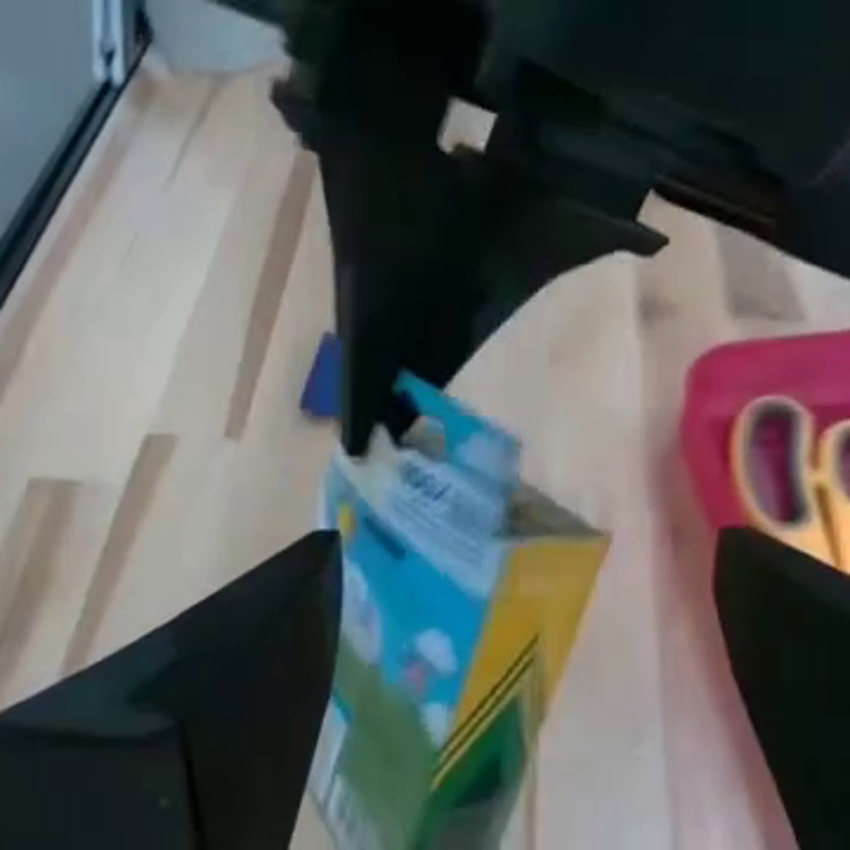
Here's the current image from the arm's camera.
To grasp the yellow-handled scissors @ (825, 518), the jaws have to slide right.
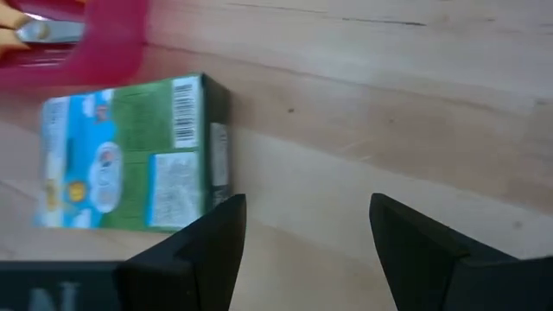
To grasp the yellow-handled scissors @ (28, 29), the jaws have to slide left.
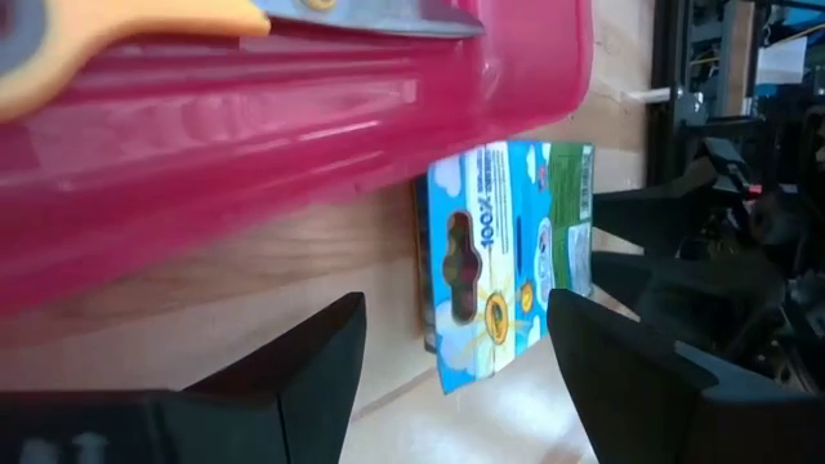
To grasp the pink case @ (204, 133), the jaws have to slide left.
